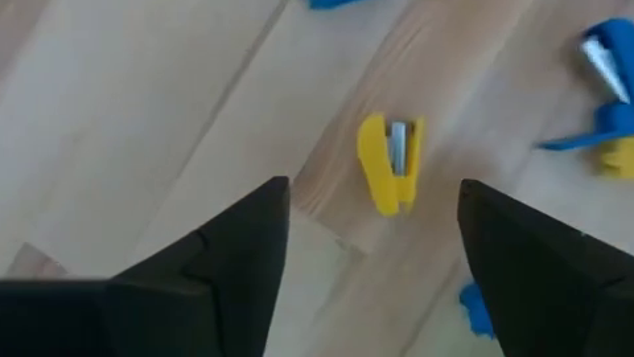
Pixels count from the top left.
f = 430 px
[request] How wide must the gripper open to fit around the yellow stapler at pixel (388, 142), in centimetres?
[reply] 2
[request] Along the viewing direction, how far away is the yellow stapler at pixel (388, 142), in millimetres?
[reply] 171
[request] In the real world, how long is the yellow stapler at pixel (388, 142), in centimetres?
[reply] 4
